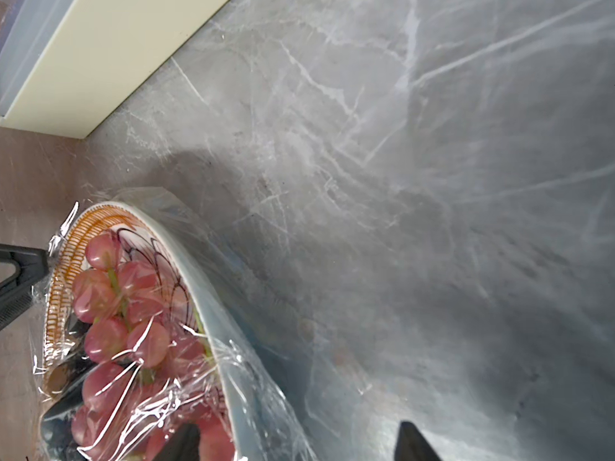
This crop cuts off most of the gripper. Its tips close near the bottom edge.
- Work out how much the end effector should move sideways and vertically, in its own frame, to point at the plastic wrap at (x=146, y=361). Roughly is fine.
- 6 centimeters to the left, then 3 centimeters down.
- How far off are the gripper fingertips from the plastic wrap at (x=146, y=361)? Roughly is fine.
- 9 centimeters.
